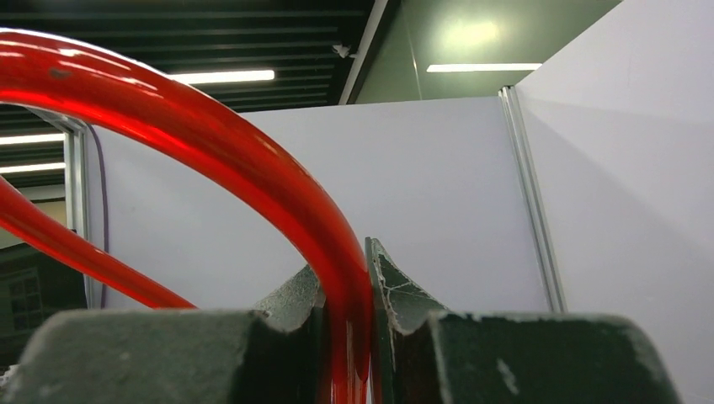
Question: Give me the range from the camera to the spot at (523, 218).
Answer: Around 0.91 metres.

Question: Which is further off, the spot at (294, 40) or the spot at (444, 225)?
Answer: The spot at (294, 40).

Question: From where the camera is, is the spot at (49, 93) the more distant one compared to the spot at (689, 379)? True or false?
Answer: False.

Question: How far is the spot at (530, 146) from me, looking through this camera?
Answer: Around 0.91 metres.

Question: I'd like the distance from the camera to the spot at (569, 305).
Answer: Around 0.85 metres.

Question: How distant is the spot at (530, 146) from the spot at (444, 225)?
Answer: Around 0.31 metres.

Question: Not the pixel distance, the real one: how far is the spot at (569, 305) from the spot at (294, 40)?
Answer: Around 1.75 metres.

